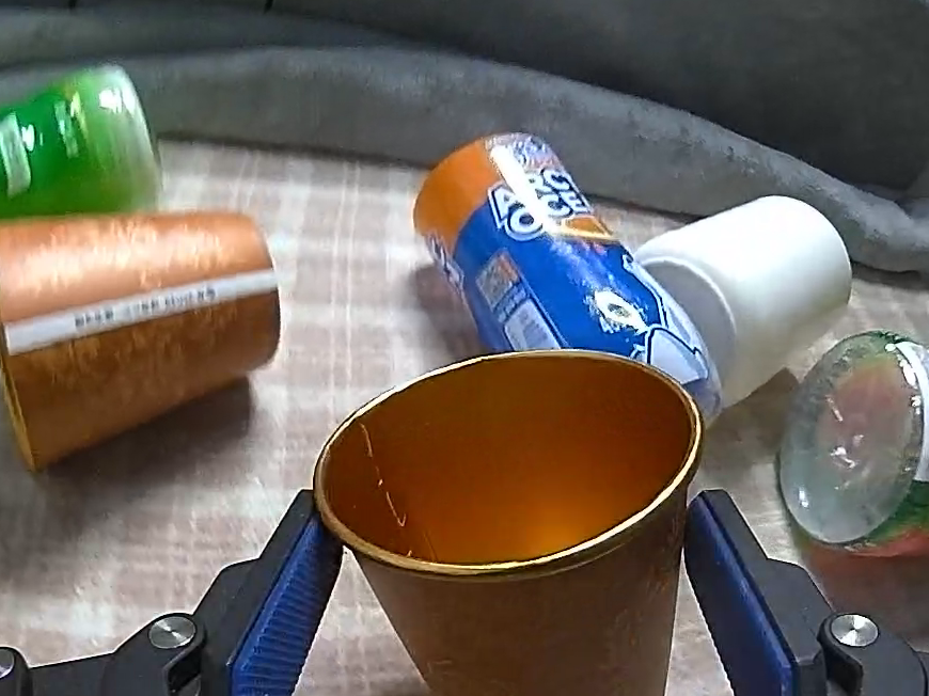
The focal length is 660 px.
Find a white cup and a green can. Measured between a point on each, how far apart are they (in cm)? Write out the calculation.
White cup: at (760, 273), depth ≈ 22.7 cm
Green can: at (73, 148), depth ≈ 17.2 cm
Gap across the image ≈ 23.5 cm
Depth gap = 22.7 − 17.2 = 5.5 cm
Total distance = √(gap across the image² + depth gap²) = √(23.5² + 5.5²) = 24.1 cm
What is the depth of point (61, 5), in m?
0.247
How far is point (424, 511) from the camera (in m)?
0.139
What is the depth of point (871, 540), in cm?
19.3
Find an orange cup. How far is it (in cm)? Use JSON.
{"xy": [120, 317], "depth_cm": 14.1}
